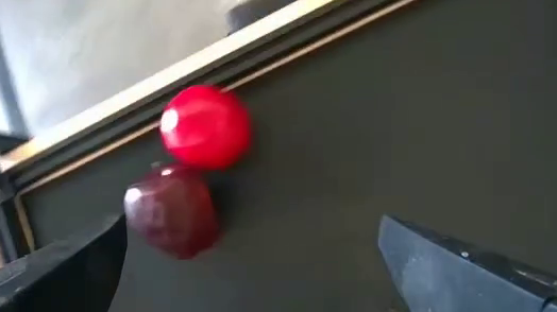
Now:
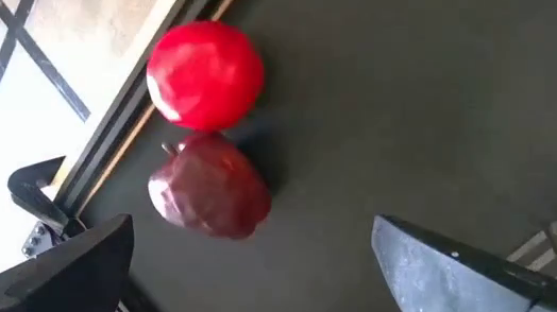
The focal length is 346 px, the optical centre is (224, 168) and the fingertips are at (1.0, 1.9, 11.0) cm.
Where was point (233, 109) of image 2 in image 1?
[222, 158]
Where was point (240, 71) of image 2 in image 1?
[237, 134]
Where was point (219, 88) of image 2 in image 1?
[218, 140]
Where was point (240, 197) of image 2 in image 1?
[199, 226]
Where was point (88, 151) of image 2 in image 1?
[69, 142]
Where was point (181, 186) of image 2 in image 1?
[163, 198]
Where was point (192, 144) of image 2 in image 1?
[181, 172]
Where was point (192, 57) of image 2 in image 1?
[210, 111]
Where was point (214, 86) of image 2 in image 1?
[216, 137]
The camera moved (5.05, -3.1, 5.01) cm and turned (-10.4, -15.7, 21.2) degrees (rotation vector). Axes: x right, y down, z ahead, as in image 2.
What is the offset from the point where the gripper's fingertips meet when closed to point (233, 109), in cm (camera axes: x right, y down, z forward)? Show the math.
Same point in image 1: (222, 158)
Lens distortion: small
Corrected for the turn = (222, 158) rotated by (10.4, 15.7, -21.2) degrees = (302, 77)
Shift in x = 302 - 233 = 69 px
Pixels from centre = 302 - 224 = 78 px
Depth = (focal length * move right - pixels from centre * move ahead) / shift = (346 * 5.05 - 78 * 5.01) / 69 = (1747.3 - 390.78) / 69 = 1356.52 / 69 = 19.7 cm
Right of the camera = (x - centre x) * depth / focal length = (233 - 224) * 19.7 / 346 = 0.5 cm
Down from the camera = (y - centre y) * depth / focal length = (109 - 168) * 19.7 / 346 = -3.4 cm
Offset = (right, down, depth) - fingertips = (0.5, -3.4, 19.7) - (1.0, 1.9, 11.0) = (-0.5, -5.3, 8.7) cm
Would the fingertips close on that exact spot? no
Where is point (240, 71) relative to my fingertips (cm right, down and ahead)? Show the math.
Same point in image 1: (237, 134)
Lens distortion: small
Corrected for the turn = (237, 134) rotated by (10.4, 15.7, -21.2) degrees = (309, 46)
Shift in x = 309 - 240 = 69 px
Pixels from centre = 309 - 224 = 85 px
Depth = (focal length * move right - pixels from centre * move ahead) / shift = (346 * 5.05 - 85 * 5.01) / 69 = (1747.3 - 425.85) / 69 = 1321.45 / 69 = 19.2 cm
Right of the camera = (x - centre x) * depth / focal length = (240 - 224) * 19.2 / 346 = 0.9 cm
Down from the camera = (y - centre y) * depth / focal length = (71 - 168) * 19.2 / 346 = -5.4 cm
Offset = (right, down, depth) - fingertips = (0.9, -5.4, 19.2) - (1.0, 1.9, 11.0) = (-0.1, -7.3, 8.2) cm
Would the fingertips close on that exact spot? no
